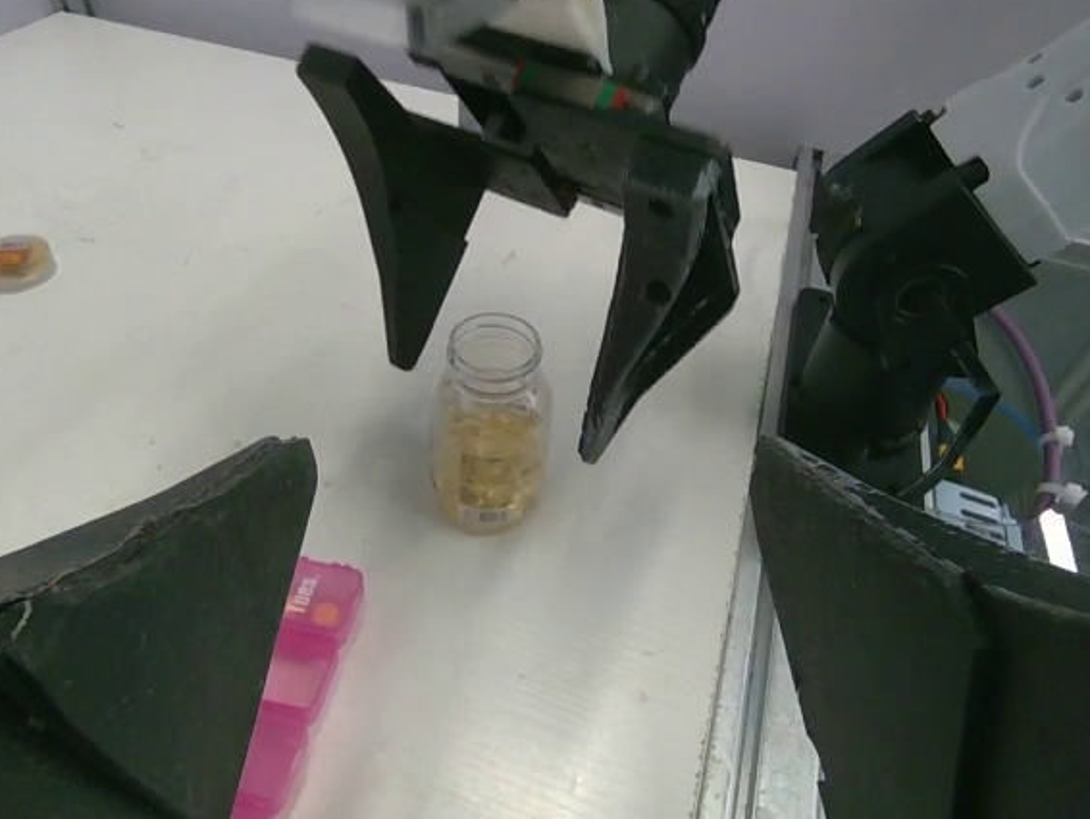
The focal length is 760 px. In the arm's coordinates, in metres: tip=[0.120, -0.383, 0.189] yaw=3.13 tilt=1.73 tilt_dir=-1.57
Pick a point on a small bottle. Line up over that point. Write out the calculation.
Small bottle: pixel (493, 396)
Going straight down, the gripper lands at: (491, 779)
Error right in the picture: about -0.007 m
Error up in the picture: about 0.106 m
Picture right, in the arm's axes = (cos(yaw), sin(yaw)) = (cos(3.13), sin(3.13)) = (-1.000, 0.012)
Picture up, in the arm's axes = (-sin(yaw), cos(yaw)) = (-0.012, -1.000)
Move = error right * picture right + error up * picture up = -0.007 * (-1.000, 0.012) + 0.106 * (-0.012, -1.000) = (0.006, -0.106) m
Goal = tip + move = (0.120, -0.383) + (0.006, -0.106) = (0.126, -0.489) m
Length of the move = sqrt(0.006^2 + (-0.106)^2) = 0.106 m
Lined up already (within 0.02 m)? 0.106 >= 0.02, so no
